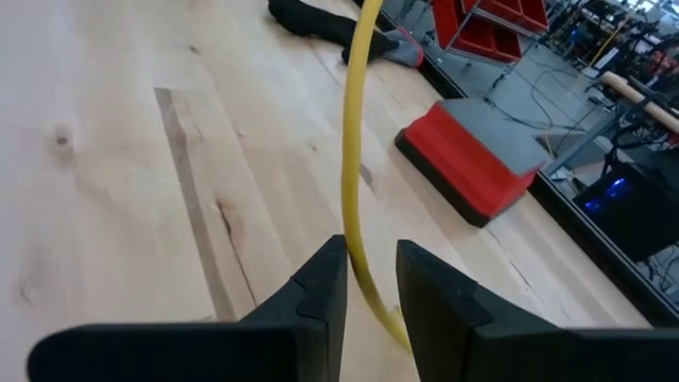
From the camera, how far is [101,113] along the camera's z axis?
7.83 inches

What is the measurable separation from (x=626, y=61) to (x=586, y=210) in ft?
12.914

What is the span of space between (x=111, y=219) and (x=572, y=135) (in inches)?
164.62

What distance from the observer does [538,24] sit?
3030 mm

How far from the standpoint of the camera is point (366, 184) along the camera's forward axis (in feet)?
0.870

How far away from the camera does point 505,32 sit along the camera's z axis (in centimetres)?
310.4

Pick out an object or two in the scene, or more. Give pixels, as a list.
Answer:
- long yellow flexible cord [355, 180]

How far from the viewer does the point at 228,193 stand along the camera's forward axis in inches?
7.90

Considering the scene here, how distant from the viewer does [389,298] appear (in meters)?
0.201

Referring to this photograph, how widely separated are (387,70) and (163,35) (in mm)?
268

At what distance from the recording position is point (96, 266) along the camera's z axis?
0.144m

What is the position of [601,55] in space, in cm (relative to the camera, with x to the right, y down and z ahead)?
(364.9, -192.5, 476.3)

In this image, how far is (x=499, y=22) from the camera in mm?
2833

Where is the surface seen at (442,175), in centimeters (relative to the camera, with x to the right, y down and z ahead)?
(8.9, -1.5, 29.9)

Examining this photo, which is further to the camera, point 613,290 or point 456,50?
point 456,50

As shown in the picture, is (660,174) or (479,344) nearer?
(479,344)

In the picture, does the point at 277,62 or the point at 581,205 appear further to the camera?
the point at 581,205

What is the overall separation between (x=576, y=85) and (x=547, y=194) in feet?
19.300
